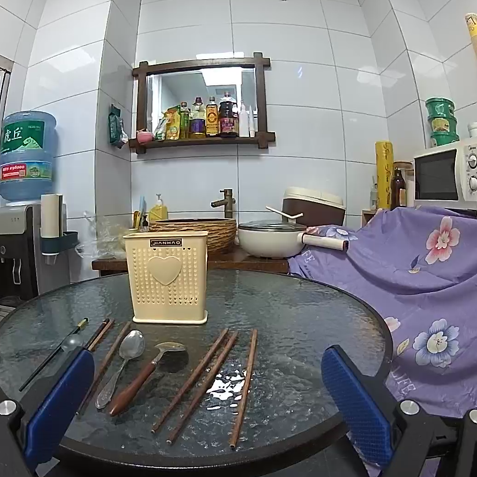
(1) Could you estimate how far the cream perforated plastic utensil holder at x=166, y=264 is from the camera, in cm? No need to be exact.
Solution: The cream perforated plastic utensil holder at x=166, y=264 sits about 47 cm away.
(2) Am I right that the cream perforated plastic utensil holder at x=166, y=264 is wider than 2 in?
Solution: Yes.
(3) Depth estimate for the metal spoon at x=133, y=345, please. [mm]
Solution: 378 mm.
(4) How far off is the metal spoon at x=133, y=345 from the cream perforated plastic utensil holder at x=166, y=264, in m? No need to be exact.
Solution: Estimated: 0.15 m.
